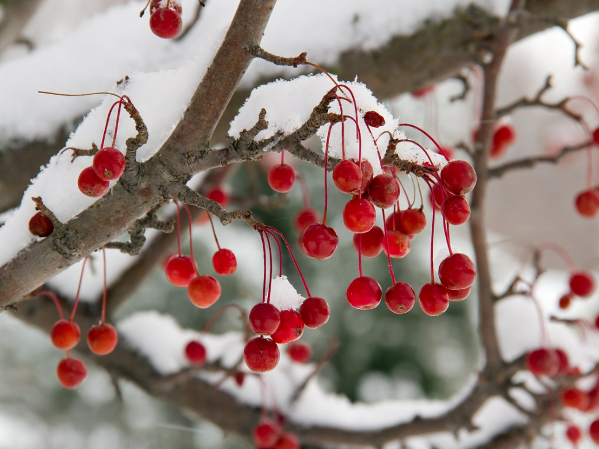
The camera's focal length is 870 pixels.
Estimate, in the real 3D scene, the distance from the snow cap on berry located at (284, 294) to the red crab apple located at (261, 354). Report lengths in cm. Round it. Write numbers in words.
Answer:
two centimetres
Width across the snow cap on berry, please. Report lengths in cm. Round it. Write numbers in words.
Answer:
one centimetre
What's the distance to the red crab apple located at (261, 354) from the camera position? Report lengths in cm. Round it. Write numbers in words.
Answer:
twenty-two centimetres
